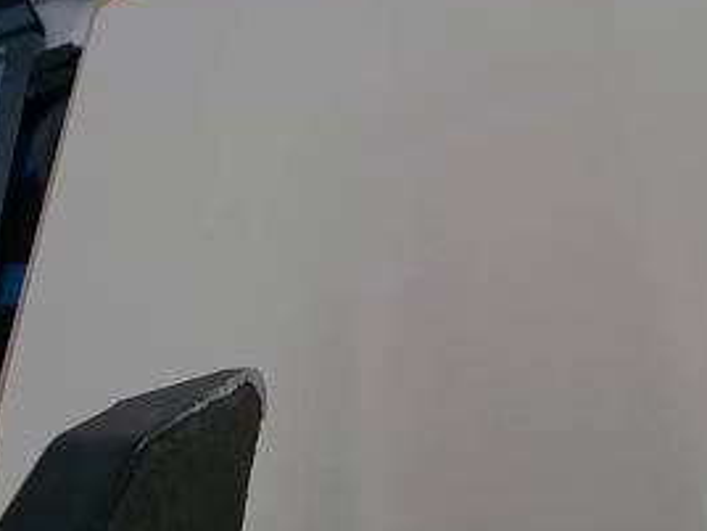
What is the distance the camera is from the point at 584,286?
7.67 inches

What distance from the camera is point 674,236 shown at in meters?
0.19

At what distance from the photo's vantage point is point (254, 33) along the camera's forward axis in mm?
290

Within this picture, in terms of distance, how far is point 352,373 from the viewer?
0.20 m

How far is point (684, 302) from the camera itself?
0.18 metres

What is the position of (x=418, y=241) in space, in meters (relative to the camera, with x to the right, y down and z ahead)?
(0.014, -0.005, 0.218)

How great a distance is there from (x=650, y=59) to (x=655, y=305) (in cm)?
6.7

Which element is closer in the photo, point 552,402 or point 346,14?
point 552,402

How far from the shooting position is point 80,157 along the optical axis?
0.940ft

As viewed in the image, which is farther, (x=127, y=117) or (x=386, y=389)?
(x=127, y=117)

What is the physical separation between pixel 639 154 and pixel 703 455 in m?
0.07

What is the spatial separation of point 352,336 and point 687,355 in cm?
6.7

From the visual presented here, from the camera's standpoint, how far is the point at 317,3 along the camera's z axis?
0.29 metres

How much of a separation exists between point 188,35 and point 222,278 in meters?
0.10

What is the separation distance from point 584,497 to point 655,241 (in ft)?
0.18

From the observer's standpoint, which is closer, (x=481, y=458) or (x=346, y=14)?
(x=481, y=458)

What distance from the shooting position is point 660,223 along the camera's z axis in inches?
7.74

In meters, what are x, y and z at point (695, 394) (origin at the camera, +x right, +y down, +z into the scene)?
(0.058, 0.022, 0.172)

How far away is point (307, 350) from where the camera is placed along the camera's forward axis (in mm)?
213

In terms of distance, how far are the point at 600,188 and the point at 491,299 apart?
3.3 centimetres

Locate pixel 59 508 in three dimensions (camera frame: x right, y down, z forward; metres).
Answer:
(-0.019, 0.016, 0.071)
